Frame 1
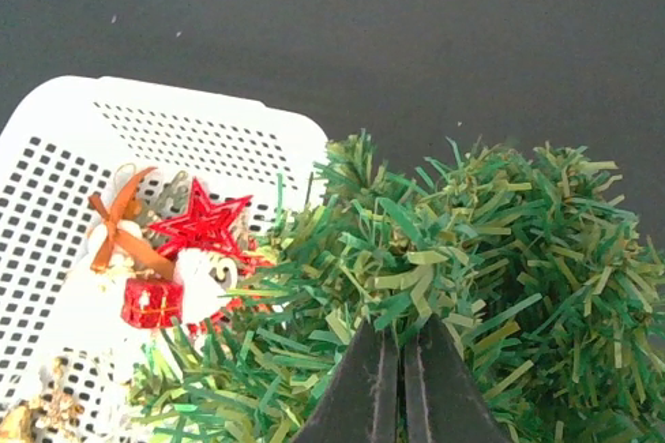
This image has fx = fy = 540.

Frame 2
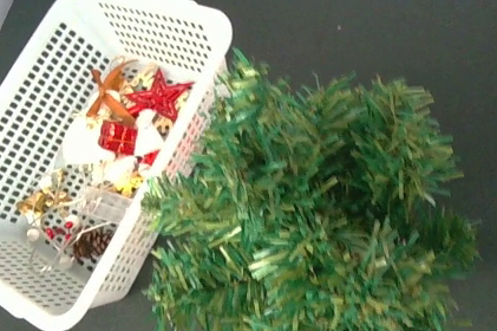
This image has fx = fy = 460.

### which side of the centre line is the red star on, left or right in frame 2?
left

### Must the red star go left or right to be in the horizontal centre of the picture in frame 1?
right

